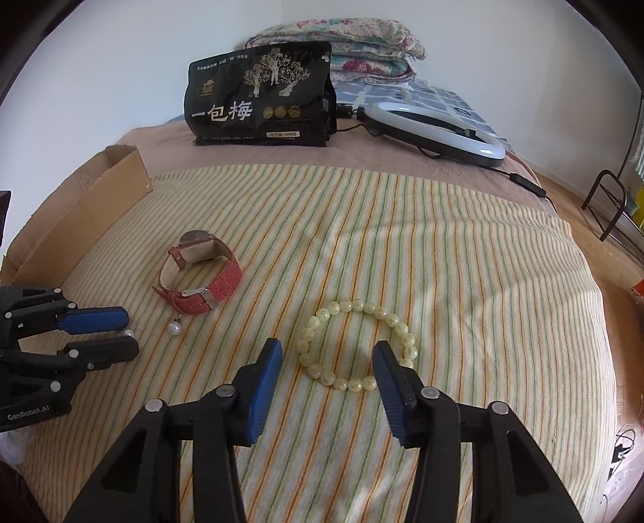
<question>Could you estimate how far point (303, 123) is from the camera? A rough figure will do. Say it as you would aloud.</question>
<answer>Twenty-seven centimetres</answer>
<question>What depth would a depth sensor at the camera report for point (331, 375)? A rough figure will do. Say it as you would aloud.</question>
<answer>Twelve centimetres</answer>
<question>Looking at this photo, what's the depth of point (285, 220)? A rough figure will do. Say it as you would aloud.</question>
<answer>Nineteen centimetres</answer>
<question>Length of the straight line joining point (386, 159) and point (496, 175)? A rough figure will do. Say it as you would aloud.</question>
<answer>Seventeen centimetres</answer>
